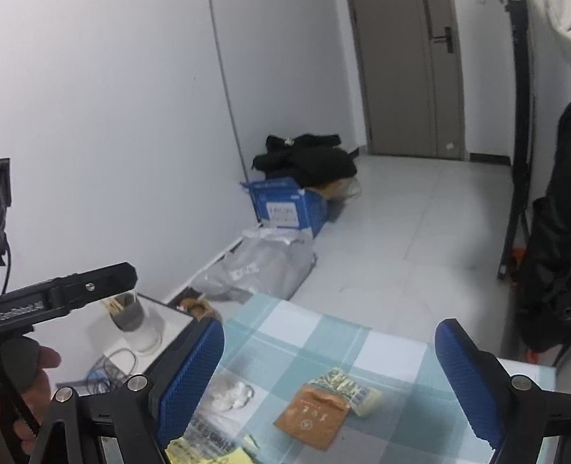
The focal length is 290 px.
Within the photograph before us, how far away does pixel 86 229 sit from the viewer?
0.793 m

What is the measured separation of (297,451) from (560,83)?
1013 mm

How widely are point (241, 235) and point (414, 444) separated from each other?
4.089 ft

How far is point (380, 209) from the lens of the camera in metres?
1.525

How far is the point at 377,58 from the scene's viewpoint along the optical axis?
197.8cm

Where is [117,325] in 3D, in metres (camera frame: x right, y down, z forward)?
(-0.512, 0.267, 0.742)

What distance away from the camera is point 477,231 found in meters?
1.141

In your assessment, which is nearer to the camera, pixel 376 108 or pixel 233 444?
pixel 233 444

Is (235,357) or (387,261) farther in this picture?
(387,261)

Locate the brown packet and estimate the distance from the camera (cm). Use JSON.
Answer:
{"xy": [311, 414], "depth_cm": 26.3}

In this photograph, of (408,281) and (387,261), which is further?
(387,261)

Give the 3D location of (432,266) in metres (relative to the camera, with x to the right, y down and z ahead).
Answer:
(0.565, 0.133, 1.033)

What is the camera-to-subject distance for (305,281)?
3.751ft

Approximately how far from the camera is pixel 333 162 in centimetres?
132.0

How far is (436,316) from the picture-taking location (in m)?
0.817

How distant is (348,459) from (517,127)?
0.853 m

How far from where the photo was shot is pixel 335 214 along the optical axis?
1579 millimetres

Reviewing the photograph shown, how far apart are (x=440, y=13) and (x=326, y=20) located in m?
0.863
